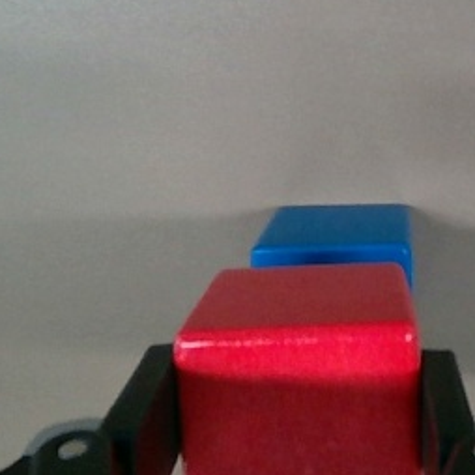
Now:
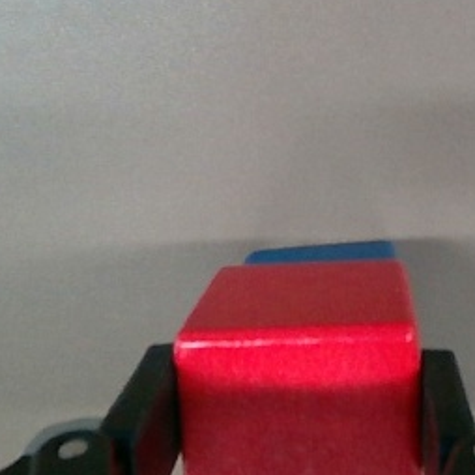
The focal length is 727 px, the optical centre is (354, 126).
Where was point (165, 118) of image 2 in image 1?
[206, 83]
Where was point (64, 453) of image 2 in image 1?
on the gripper
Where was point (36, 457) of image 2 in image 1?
on the gripper
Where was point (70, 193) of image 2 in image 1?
[117, 146]
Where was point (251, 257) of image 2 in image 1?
[278, 213]
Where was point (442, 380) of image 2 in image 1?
on the gripper
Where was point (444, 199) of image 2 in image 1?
[458, 170]
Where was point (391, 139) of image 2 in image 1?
[412, 112]
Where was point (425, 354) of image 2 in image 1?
on the gripper
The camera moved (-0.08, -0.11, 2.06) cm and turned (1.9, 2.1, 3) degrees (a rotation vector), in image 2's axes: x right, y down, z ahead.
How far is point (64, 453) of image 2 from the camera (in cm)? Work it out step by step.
Same point in image 1: it moves with the camera, so can't triangulate
Estimated depth: about 11.4 cm
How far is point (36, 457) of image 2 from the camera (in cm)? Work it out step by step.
Same point in image 1: it moves with the camera, so can't triangulate
Estimated depth: about 11.3 cm
